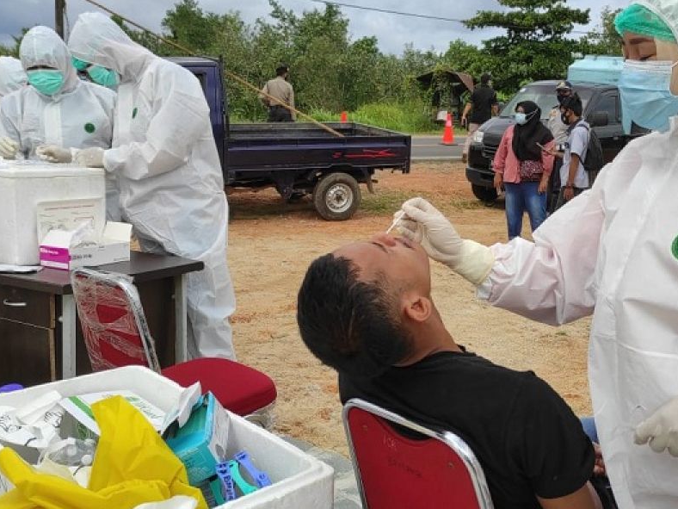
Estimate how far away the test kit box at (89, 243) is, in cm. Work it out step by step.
Edges: (38, 251), (131, 238)
Physical span ≈ 39.5 cm
Span in the image = √((131 - 38)² + (251 - 238)²) = 94 px
Focal length ≈ 760 px
Depth = focal length × physical span / span in the image = 760 × 39.5 / 94 = 319.4 cm
